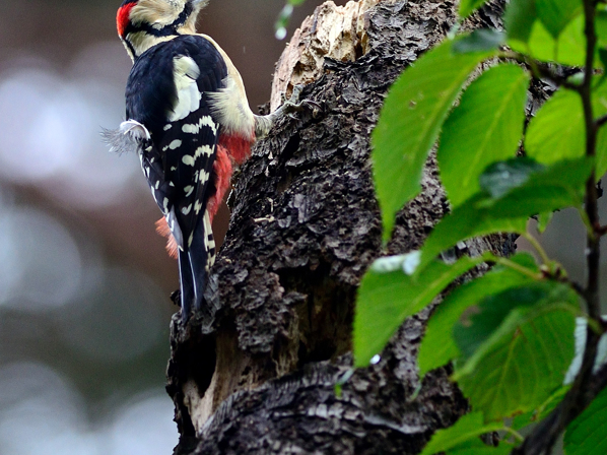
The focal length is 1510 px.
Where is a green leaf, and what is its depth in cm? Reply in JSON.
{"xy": [415, 122], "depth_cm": 90.5}
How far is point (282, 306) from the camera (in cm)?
111.4
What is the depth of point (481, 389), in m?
0.91
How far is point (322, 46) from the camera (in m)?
1.33
